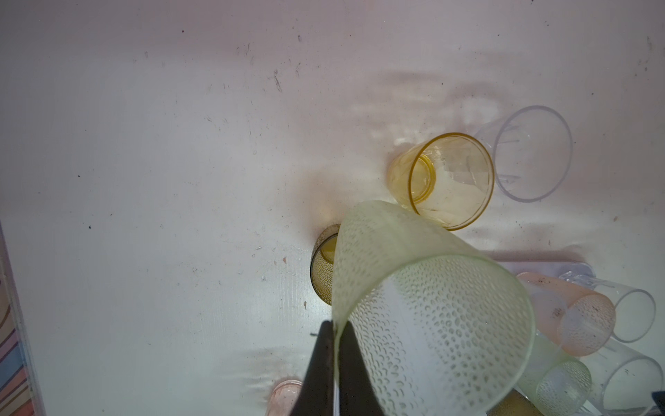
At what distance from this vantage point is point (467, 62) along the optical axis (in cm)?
28.3

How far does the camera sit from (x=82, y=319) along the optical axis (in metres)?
0.277

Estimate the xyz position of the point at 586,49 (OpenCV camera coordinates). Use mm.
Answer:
(324, -187, 296)

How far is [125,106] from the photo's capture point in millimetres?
250

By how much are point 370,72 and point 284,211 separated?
0.603 ft

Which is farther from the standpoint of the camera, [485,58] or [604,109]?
[604,109]

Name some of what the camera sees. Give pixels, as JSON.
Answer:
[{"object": "frosted green glass", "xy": [424, 306]}]

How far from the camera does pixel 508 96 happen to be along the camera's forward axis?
0.294 m

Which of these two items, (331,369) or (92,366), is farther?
(92,366)

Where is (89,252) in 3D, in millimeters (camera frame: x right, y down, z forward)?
(-281, 51, 267)

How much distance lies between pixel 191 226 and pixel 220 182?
6.0cm

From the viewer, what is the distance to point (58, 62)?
23.8 centimetres

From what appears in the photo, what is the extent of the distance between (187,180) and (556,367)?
465 millimetres

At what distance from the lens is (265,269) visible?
0.291 meters

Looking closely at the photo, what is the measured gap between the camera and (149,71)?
248 millimetres

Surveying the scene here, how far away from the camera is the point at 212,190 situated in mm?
271

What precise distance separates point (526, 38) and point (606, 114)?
154 millimetres

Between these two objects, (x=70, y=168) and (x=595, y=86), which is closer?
(x=70, y=168)
